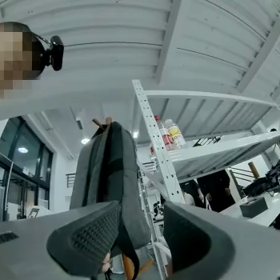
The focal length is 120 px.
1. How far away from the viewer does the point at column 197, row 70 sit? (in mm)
Estimated at 1620 mm.
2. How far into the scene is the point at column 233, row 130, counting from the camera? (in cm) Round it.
Its depth is about 143 cm.
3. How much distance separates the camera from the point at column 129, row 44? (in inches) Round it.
The depth is 47 in.
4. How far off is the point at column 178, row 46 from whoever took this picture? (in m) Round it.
Close to 1.27 m.
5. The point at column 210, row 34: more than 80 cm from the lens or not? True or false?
True.
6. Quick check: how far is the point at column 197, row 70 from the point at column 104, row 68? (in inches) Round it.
It's about 54 in.
